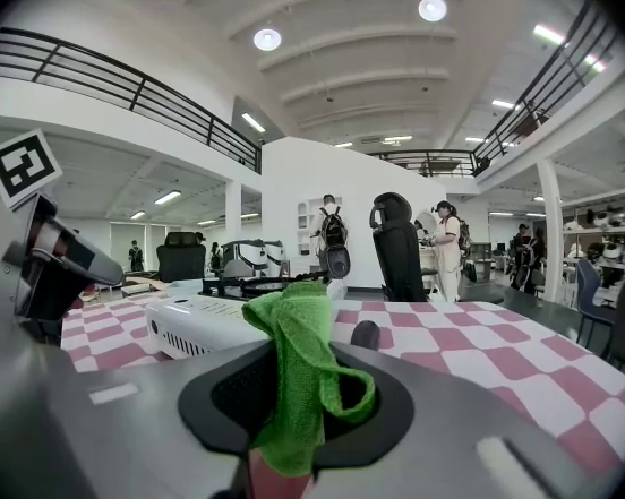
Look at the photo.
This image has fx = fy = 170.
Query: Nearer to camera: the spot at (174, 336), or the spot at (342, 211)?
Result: The spot at (174, 336).
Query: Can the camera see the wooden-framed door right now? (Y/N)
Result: N.
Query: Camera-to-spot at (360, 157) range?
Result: 10.5 feet.
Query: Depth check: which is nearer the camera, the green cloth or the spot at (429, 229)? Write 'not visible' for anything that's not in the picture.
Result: The green cloth.
